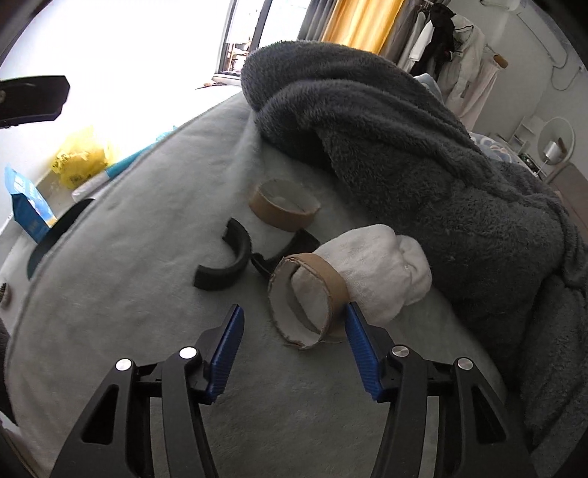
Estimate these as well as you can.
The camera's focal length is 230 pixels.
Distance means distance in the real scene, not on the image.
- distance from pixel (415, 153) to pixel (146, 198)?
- 23.3 cm
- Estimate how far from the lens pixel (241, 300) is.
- 13.5 cm
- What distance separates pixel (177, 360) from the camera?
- 6.5 cm
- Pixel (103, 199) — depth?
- 15.8 cm
